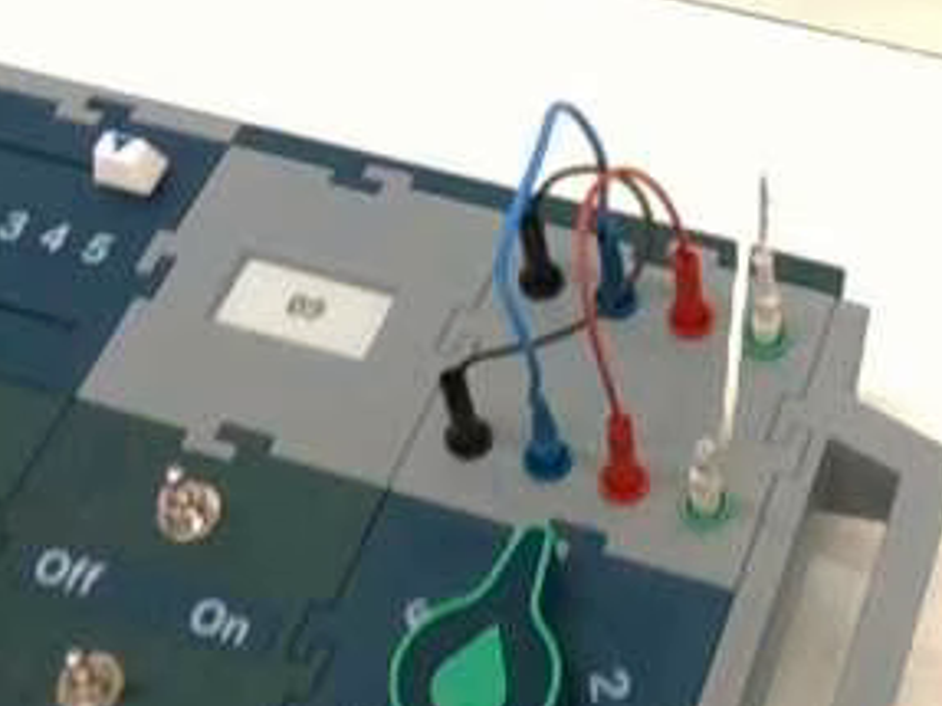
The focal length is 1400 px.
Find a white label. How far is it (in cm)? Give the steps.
Pixel: (283, 300)
Endpoints: (229, 288), (378, 329)
Apparent size = √((378 - 229)² + (329 - 288)²) = 155 px
True size ≈ 4.8 cm
Distance from the camera = focal length · true size / apparent size = 1400 · 4.8 / 155 = 43.4 cm
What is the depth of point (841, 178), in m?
0.538
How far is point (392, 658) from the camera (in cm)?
33.4
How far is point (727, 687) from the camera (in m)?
0.352
